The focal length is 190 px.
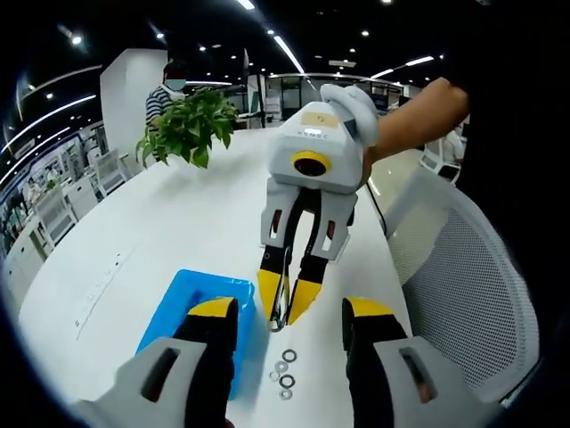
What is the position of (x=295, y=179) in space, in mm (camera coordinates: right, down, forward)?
(5, -30, 160)

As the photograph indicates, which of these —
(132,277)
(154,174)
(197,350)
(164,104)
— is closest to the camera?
(197,350)

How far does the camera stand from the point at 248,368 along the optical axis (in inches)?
6.71

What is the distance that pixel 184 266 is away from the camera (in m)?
0.312

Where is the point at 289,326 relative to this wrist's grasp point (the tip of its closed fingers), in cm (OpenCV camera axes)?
(-0.2, 9.2, 10.7)

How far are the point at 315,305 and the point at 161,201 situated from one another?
0.588m

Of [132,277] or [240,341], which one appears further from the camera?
[132,277]

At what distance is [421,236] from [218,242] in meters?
0.410

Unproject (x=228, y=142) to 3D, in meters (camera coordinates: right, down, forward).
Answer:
(-0.231, -0.278, 0.655)

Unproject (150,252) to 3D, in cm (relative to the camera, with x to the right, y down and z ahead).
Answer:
(-31.2, 8.5, 33.6)

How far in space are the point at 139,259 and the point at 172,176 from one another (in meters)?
0.547

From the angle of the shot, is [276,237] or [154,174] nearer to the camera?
[276,237]

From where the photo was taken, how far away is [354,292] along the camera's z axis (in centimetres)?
26.3

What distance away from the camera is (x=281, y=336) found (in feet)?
0.692

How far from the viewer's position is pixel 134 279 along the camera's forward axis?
0.270 metres

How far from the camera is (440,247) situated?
24.4 cm

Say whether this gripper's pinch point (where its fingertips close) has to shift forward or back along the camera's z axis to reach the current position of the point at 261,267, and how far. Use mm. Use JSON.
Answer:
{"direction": "forward", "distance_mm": 44}

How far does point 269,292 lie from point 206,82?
570.9cm

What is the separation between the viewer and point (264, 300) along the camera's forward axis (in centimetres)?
15.3

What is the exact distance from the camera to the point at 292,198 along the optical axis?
172 mm

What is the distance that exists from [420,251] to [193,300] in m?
0.408

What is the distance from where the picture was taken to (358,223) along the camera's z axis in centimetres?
40.6

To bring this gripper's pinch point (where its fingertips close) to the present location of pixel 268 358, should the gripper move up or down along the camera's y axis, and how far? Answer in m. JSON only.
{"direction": "down", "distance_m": 0.120}

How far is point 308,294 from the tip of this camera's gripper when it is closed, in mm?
36

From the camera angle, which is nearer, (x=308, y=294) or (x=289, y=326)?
(x=308, y=294)

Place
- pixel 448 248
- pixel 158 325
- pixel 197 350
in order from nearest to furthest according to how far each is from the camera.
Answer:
pixel 197 350 < pixel 158 325 < pixel 448 248

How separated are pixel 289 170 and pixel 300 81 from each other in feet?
20.685
